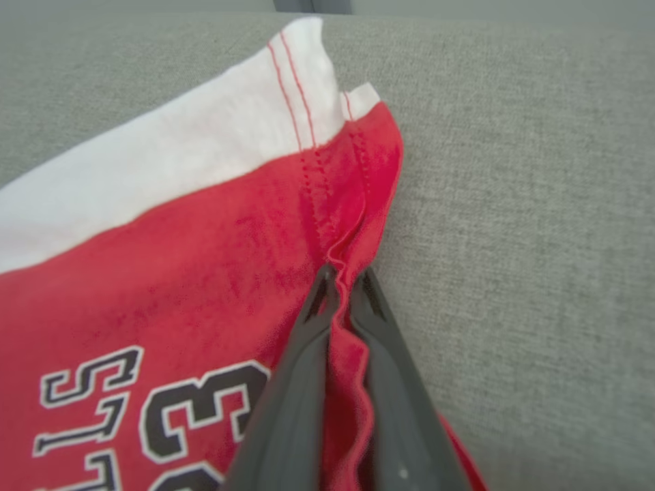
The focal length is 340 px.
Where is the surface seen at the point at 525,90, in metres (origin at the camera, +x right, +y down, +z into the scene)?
(0.073, -0.058, 0.122)

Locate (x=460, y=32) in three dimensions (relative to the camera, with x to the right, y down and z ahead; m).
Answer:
(0.057, -0.092, 0.143)

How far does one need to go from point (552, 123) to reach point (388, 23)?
0.285 ft

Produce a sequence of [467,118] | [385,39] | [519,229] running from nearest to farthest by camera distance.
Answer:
[519,229] < [467,118] < [385,39]

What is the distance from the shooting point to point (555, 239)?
3.81 inches

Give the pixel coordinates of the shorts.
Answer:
[100, 286]

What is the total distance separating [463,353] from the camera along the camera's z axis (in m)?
0.089

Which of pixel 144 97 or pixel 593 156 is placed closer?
pixel 593 156

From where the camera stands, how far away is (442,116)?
0.122m

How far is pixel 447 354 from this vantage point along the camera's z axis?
0.090 meters

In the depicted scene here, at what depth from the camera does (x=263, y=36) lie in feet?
0.538

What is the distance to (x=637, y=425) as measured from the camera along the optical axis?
7.7 cm

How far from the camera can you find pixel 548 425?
0.080 m

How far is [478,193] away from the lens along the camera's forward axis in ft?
0.350

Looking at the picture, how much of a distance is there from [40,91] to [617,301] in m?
0.262

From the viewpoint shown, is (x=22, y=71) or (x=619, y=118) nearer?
(x=619, y=118)

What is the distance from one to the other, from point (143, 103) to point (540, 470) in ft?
0.634
